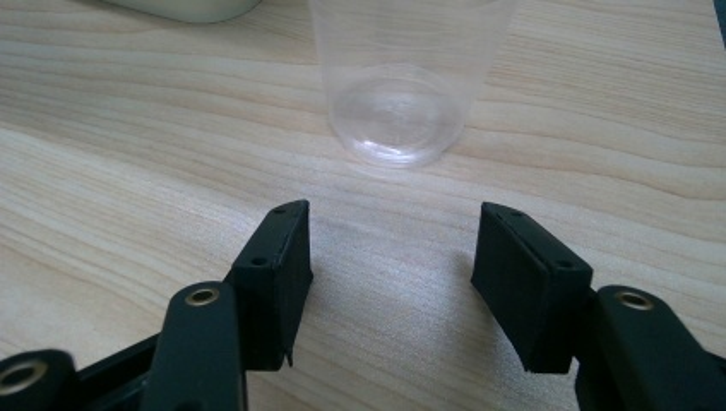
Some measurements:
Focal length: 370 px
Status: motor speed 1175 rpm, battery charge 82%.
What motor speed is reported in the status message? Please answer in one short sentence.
The reported motor speed is 1175 rpm.
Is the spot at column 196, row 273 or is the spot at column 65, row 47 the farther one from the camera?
the spot at column 65, row 47
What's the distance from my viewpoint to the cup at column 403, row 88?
approx. 10.3 centimetres
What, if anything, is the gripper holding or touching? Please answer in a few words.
Nothing at all
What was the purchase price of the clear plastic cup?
The price of the cup cannot be determined from the photo.
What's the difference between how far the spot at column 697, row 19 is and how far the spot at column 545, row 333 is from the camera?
approx. 10.9 centimetres
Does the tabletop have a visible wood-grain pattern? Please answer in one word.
Yes
